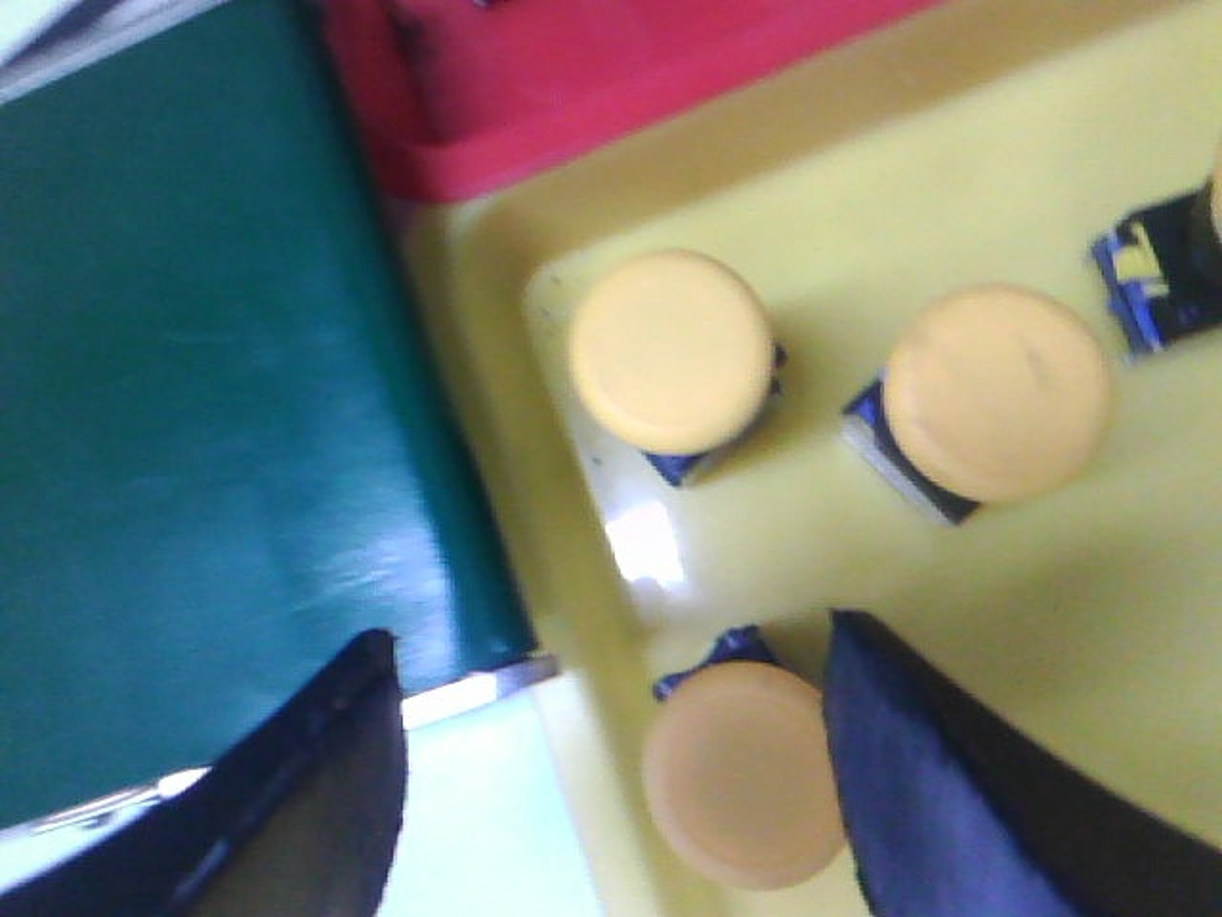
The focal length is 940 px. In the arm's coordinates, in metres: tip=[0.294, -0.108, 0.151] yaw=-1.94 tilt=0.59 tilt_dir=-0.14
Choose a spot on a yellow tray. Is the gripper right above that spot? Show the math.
Yellow tray: at (961, 148)
Spot straight below the gripper: (674, 676)
Gap right in the image ≈ 0.074 m
Gap up in the image ≈ 0.131 m
Image right, in the arm's axes = (cos(yaw), sin(yaw)) = (cos(-1.94), sin(-1.94)) = (-0.361, -0.933)
Image up, in the arm's axes = (-sin(yaw), cos(yaw)) = (0.933, -0.361)
Move = gap right * image right + gap up * image up = 0.074 * (-0.361, -0.933) + 0.131 * (0.933, -0.361) = (0.096, -0.116) m
Target = tip + move = (0.294, -0.108) + (0.096, -0.116) = (0.390, -0.224) m
Length of the move = sqrt(0.096^2 + (-0.116)^2) = 0.151 m
Lined up (within 0.02 m)? 0.151 >= 0.02, so no
